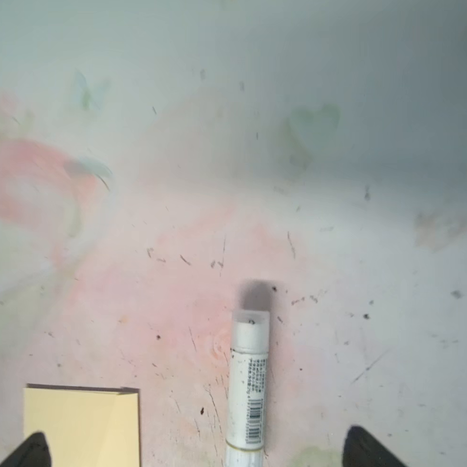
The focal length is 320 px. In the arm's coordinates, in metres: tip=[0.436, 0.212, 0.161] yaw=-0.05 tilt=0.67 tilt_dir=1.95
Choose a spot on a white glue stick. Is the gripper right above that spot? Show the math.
White glue stick: pixel (249, 322)
Where the gripper would land: (247, 373)
Offset right in the image ≈ 0.002 m
Offset up in the image ≈ 0.030 m
Image right, in the arm's axes = (cos(yaw), sin(yaw)) = (cos(-0.05), sin(-0.05)) = (0.999, -0.050)
Image up, in the arm's axes = (-sin(yaw), cos(yaw)) = (0.050, 0.999)
Move = offset right * image right + offset up * image up = 0.002 * (0.999, -0.050) + 0.030 * (0.050, 0.999) = (0.003, 0.030) m
Target = tip + move = (0.436, 0.212) + (0.003, 0.030) = (0.439, 0.242) m
Distance to move = sqrt(0.003^2 + 0.030^2) = 0.030 m
Lined up (within 0.02 m)? 0.030 >= 0.02, so no
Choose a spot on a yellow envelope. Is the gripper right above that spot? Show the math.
Yellow envelope: pixel (88, 421)
Where the gripper would land: (247, 373)
Offset right in the image ≈ -0.134 m
Offset up in the image ≈ -0.046 m
Image right, in the arm's axes = (cos(yaw), sin(yaw)) = (cos(-0.05), sin(-0.05)) = (0.999, -0.050)
Image up, in the arm's axes = (-sin(yaw), cos(yaw)) = (0.050, 0.999)
Move = offset right * image right + offset up * image up = -0.134 * (0.999, -0.050) + (-0.046) * (0.050, 0.999) = (-0.136, -0.039) m
Target = tip + move = (0.436, 0.212) + (-0.136, -0.039) = (0.300, 0.173) m
Distance to move = sqrt((-0.136)^2 + (-0.039)^2) = 0.141 m
Lined up (within 0.02 m)? 0.141 >= 0.02, so no
